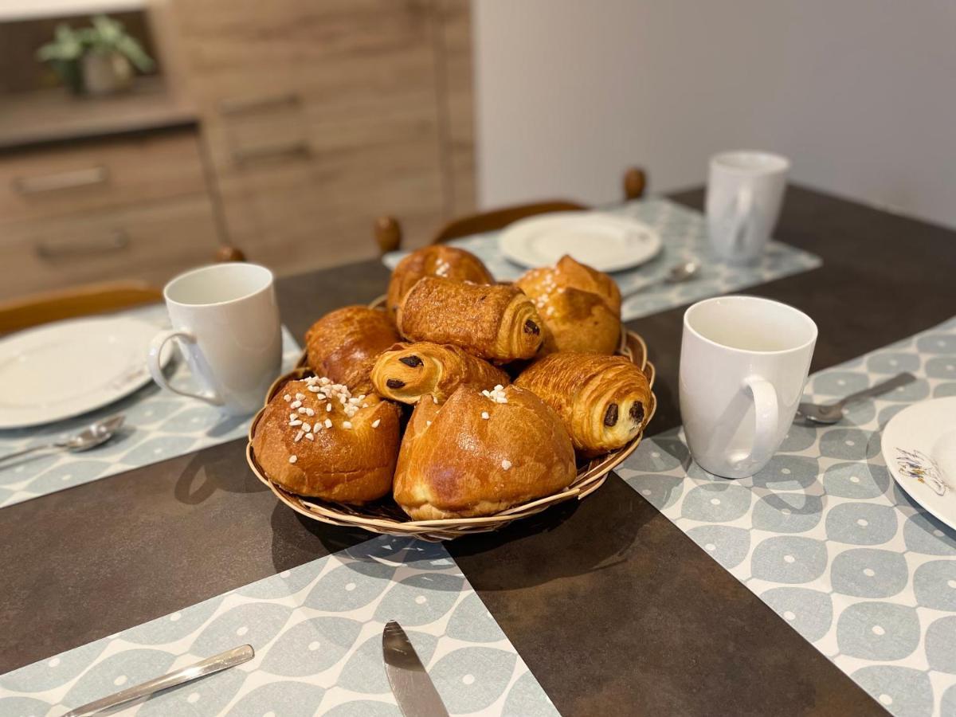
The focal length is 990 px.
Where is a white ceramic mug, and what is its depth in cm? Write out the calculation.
Pixel: (741, 378)
Edges: (723, 476), (756, 298)
Span in the image = √((756 - 723)² + (476 - 298)²) = 181 px
Real span ≈ 12.5 cm
Depth = focal length × real span / span in the image = 990 × 12.5 / 181 = 68.4 cm
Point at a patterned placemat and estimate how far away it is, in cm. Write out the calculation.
Pixel: (673, 252)
Edges: (390, 252), (818, 264)
Span in the image = √((818 - 390)² + (264 - 252)²) = 428 px
Real span ≈ 46.2 cm
Depth = focal length × real span / span in the image = 990 × 46.2 / 428 = 106.9 cm
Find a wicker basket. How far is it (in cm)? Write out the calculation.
Pixel: (449, 526)
Edges: (286, 503), (639, 444)
Span in the image = √((639 - 286)² + (503 - 444)²) = 358 px
Real span ≈ 23.0 cm
Depth = focal length × real span / span in the image = 990 × 23.0 / 358 = 63.6 cm
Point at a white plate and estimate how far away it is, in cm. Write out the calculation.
Pixel: (580, 240)
Edges: (498, 240), (659, 242)
Span in the image = √((659 - 498)² + (242 - 240)²) = 161 px
Real span ≈ 18.1 cm
Depth = focal length × real span / span in the image = 990 × 18.1 / 161 = 111.3 cm
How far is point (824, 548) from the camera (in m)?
0.652
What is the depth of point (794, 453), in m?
0.740
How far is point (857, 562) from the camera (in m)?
0.641
